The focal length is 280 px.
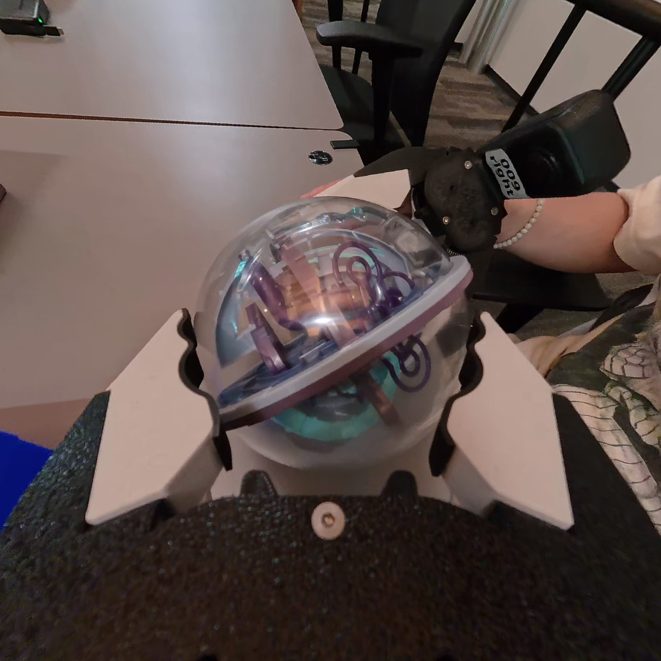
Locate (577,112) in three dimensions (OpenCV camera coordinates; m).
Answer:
(0.114, -0.101, 0.128)

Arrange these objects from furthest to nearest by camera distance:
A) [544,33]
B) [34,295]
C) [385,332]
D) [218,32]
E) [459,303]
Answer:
[544,33] → [218,32] → [34,295] → [459,303] → [385,332]

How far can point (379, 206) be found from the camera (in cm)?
13.8

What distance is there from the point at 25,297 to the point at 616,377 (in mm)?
538

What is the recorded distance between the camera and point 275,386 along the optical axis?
93 mm

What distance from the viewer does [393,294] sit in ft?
0.360

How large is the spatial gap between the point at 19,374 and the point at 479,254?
14.56 inches

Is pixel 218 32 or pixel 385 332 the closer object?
pixel 385 332

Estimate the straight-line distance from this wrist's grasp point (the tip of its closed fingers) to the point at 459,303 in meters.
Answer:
0.065

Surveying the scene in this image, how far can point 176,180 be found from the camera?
34.5 cm

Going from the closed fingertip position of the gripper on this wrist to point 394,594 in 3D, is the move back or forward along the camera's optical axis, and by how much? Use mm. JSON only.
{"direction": "back", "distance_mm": 111}

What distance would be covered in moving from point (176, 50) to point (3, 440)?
708 mm

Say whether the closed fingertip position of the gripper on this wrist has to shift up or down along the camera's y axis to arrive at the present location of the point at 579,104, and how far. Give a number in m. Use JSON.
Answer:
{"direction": "up", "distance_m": 0.090}

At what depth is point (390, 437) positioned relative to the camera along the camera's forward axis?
0.119 m

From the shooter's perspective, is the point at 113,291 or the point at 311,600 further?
the point at 113,291

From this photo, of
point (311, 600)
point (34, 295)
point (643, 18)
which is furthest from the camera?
point (643, 18)

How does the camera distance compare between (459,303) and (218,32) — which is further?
(218,32)

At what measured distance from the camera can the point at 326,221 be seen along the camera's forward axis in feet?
0.418

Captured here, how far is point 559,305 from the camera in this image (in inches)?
15.00

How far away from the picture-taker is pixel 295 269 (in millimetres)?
114

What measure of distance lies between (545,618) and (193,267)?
0.317m

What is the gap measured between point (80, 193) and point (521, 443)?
0.446m

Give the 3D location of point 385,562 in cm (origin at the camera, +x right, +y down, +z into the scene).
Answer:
(0.9, 3.8, 4.5)

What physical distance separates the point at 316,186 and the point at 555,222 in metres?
0.290

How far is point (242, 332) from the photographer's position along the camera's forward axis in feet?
0.363

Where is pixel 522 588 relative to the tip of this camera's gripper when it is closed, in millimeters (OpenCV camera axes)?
(29, 54, -110)

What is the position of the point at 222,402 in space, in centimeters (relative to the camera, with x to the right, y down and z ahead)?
(-4.2, 2.8, 10.9)
